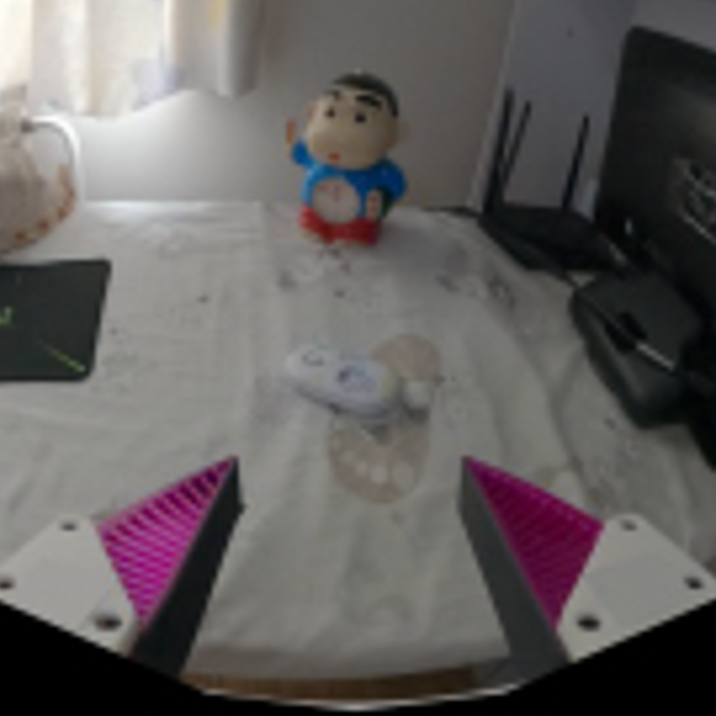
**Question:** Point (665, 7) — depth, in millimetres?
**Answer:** 533

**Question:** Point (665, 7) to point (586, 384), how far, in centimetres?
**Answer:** 76.0

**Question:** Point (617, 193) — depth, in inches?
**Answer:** 20.9

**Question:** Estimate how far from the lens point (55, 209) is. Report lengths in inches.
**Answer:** 21.8

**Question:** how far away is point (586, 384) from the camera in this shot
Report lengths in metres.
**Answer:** 0.477

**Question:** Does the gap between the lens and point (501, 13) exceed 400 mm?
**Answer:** yep

